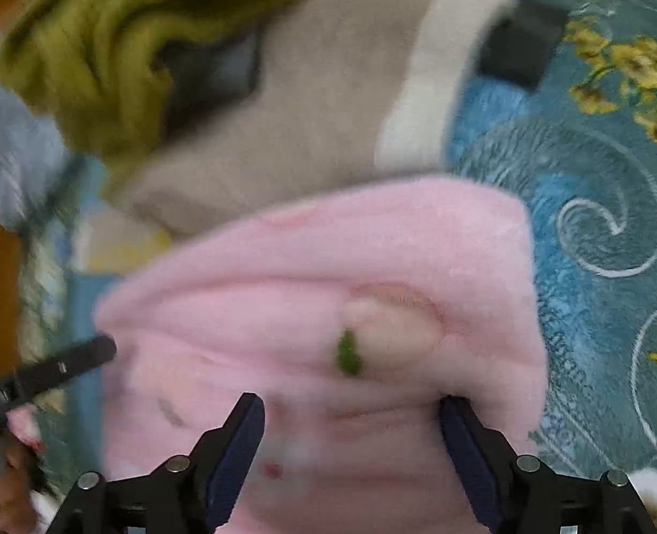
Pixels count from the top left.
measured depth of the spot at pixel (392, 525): 4.5 inches
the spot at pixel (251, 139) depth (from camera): 7.4 inches
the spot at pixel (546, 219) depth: 5.8 inches
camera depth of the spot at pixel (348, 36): 6.2 inches
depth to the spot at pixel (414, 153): 6.3 inches
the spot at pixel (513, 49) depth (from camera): 5.6 inches
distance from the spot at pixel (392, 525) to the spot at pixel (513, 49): 10.3 inches
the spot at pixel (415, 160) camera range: 6.3 inches
